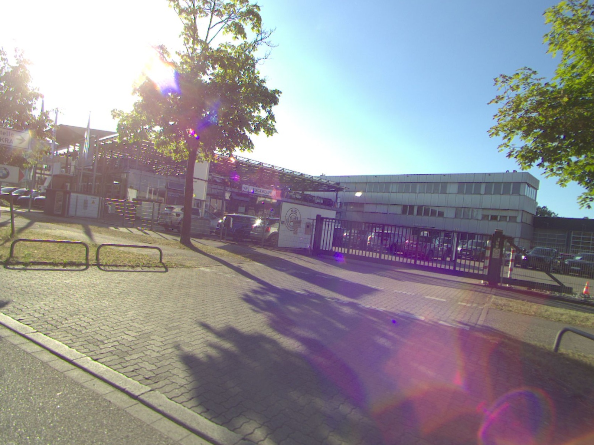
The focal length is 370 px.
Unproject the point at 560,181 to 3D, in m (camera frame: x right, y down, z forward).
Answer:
(6.99, -1.03, 9.91)

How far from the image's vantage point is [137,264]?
9.07 m

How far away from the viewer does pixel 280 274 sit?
32.7 feet

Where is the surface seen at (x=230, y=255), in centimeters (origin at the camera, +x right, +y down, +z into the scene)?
(-238, 113, 1300)

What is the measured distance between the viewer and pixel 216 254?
42.4 ft

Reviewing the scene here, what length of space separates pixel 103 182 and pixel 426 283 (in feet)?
132

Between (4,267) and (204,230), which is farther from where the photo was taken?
(204,230)

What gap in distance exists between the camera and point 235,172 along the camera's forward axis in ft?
178

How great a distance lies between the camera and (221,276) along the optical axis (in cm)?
889

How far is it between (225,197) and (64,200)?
17469 mm

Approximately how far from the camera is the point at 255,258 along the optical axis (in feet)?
42.1

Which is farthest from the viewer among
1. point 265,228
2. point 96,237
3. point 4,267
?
point 265,228

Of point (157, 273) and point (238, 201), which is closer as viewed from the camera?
point (157, 273)

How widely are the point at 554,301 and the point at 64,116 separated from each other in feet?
53.6

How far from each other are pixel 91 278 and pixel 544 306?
35.0ft

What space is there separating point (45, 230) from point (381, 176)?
187 ft

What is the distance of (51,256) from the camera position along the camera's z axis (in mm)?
8873

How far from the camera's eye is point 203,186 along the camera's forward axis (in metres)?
21.0

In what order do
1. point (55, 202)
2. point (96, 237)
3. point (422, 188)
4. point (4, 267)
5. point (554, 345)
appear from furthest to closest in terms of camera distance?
point (422, 188), point (55, 202), point (96, 237), point (4, 267), point (554, 345)

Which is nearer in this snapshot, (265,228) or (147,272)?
(147,272)

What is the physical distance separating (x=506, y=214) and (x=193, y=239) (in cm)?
4770

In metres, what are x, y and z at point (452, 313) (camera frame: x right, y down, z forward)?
(3.11, 1.76, 7.34)

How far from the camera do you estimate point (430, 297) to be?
8896 mm
